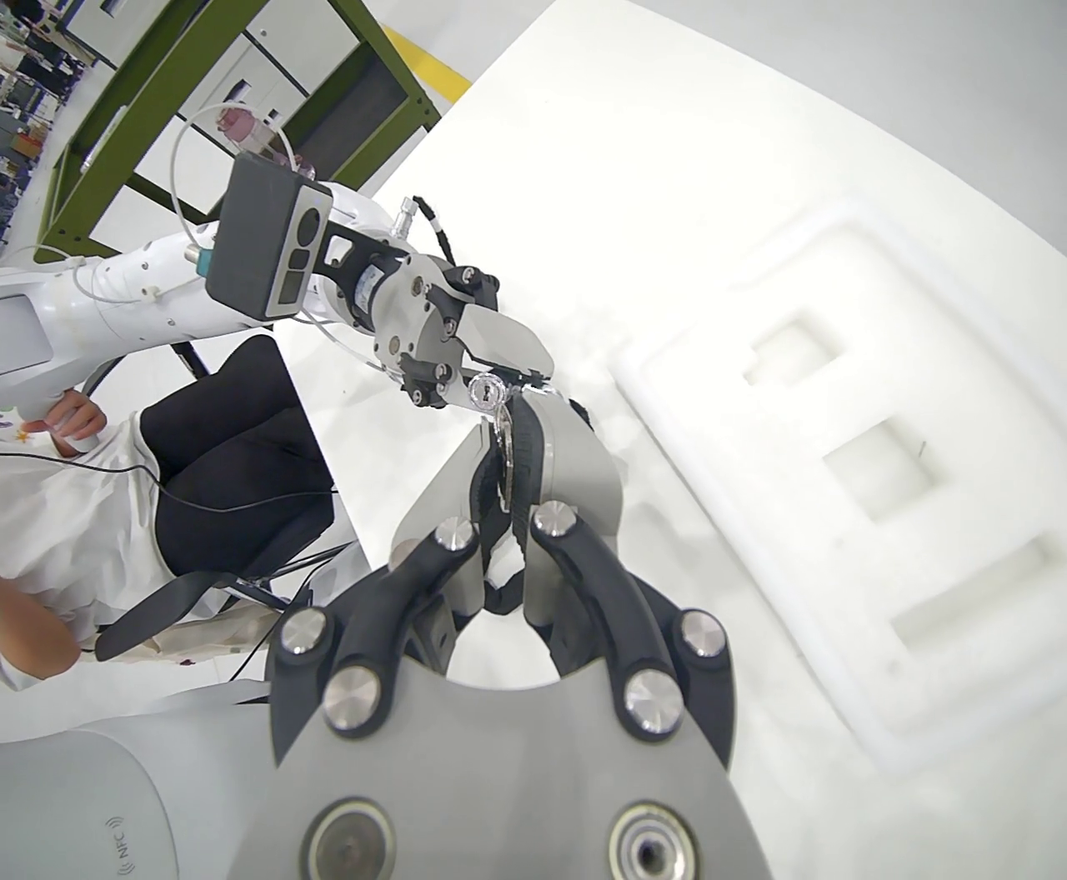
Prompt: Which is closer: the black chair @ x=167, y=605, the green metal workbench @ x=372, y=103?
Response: The black chair

